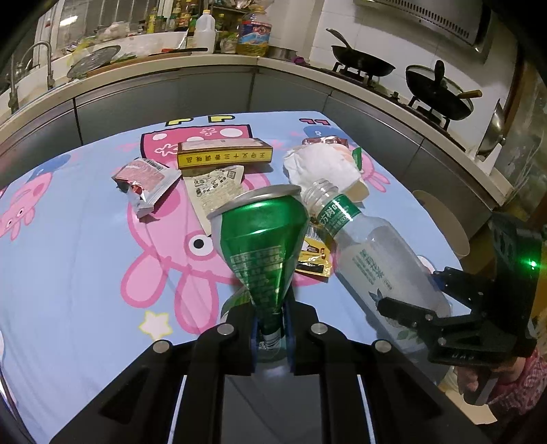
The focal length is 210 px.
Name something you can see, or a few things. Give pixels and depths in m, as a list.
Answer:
- yellow box (224, 155): 0.242 m
- crushed green can (262, 236): 0.088 m

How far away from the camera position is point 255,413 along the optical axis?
116 millimetres

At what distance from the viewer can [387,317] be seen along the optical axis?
14.9cm

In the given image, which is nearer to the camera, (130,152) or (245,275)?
(245,275)

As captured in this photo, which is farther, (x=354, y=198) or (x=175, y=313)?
(x=354, y=198)

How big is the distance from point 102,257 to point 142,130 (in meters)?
0.290

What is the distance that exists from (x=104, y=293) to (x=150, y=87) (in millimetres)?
682

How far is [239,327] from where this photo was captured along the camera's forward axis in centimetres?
8.2

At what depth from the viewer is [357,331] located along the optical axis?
0.174m

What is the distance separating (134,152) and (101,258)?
196mm

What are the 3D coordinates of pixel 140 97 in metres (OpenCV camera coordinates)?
(-0.425, -0.448, 0.478)

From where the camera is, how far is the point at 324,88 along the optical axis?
0.628 metres

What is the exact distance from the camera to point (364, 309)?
18.9 cm

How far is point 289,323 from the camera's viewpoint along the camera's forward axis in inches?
3.38

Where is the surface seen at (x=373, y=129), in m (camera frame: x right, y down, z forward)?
(0.361, -0.369, 0.602)

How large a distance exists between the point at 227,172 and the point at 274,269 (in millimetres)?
189

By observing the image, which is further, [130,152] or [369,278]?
[130,152]

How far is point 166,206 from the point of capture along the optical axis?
0.213 metres
